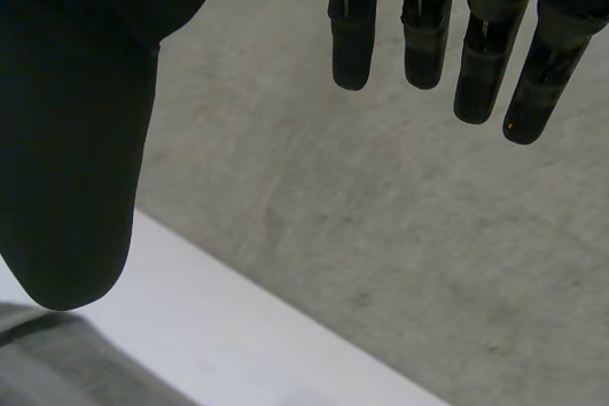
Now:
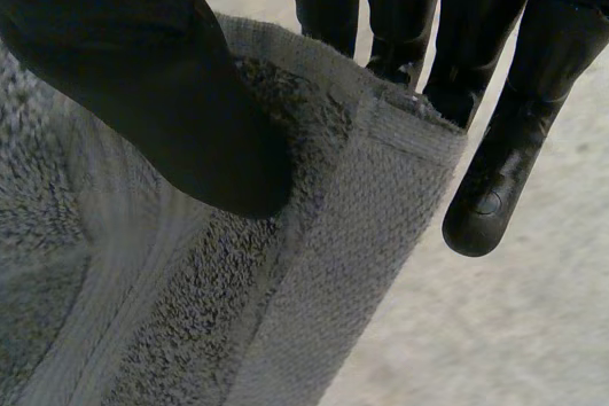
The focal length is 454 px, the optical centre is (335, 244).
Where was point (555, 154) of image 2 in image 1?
out of view
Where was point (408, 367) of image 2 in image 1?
[527, 300]
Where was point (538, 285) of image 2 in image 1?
out of view
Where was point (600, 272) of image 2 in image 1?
out of view
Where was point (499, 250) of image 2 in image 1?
[598, 152]
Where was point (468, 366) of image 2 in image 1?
[592, 284]
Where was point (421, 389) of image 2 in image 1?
[546, 319]
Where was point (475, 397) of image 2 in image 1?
[608, 314]
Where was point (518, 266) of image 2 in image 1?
out of view
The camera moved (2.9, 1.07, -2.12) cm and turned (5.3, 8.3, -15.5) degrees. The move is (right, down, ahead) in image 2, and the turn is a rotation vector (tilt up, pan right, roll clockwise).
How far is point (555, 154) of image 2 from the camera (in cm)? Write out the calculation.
Same point in image 1: out of view, so can't triangulate
Depth: about 63.7 cm
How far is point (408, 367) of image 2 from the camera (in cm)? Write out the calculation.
Same point in image 1: (527, 300)
Lens distortion: small
Corrected for the turn = (527, 300) rotated by (-5.3, -8.3, 15.5) degrees = (431, 379)
Disparity in x = 431 - 408 = 23 px
Pixels from centre = 431 - 335 = 96 px
Depth = (focal length * move right - pixels from centre * move ahead) / disparity = (454 * 2.9 - 96 * (-2.12)) / 23 = (1316.6 - (-203.52)) / 23 = 1520.12 / 23 = 66.1 cm
